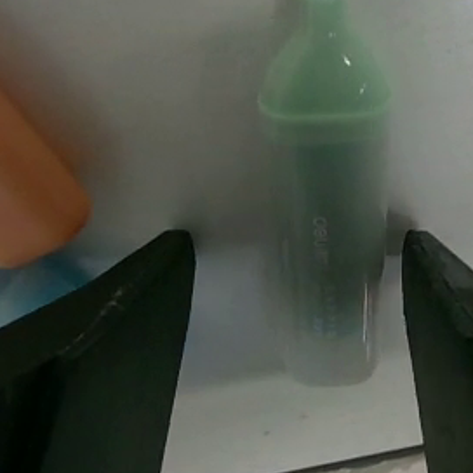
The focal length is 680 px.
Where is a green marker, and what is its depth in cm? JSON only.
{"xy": [326, 89], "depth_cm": 12.1}
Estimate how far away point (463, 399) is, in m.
0.090
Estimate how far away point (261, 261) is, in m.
0.152
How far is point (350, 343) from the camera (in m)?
0.158
